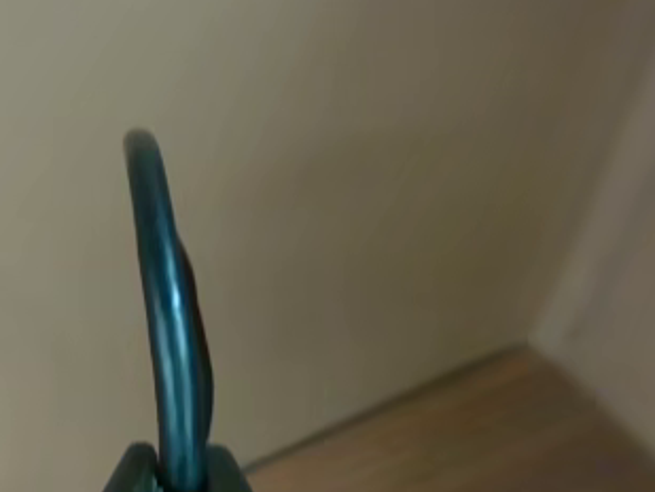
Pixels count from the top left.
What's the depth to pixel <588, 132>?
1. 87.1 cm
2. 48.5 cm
2. 48.5 cm
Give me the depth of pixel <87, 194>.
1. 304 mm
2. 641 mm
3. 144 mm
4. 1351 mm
1. 304 mm
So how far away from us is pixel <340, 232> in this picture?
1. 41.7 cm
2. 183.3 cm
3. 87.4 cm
1. 41.7 cm
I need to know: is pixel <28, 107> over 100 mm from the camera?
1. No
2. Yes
2. Yes
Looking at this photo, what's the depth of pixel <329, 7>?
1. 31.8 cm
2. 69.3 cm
1. 31.8 cm
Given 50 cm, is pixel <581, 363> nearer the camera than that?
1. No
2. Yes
1. No
